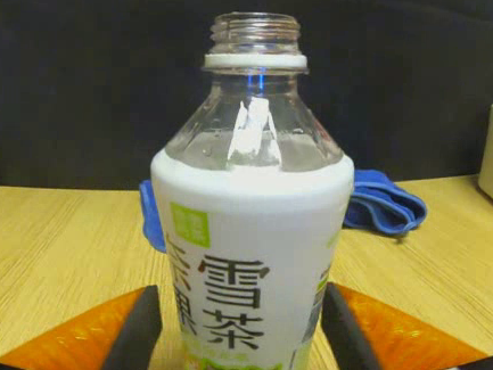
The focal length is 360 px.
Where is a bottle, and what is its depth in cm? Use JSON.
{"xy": [252, 166], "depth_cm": 8.8}
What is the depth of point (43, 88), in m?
0.427
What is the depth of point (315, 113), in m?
0.471
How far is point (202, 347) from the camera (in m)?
0.108
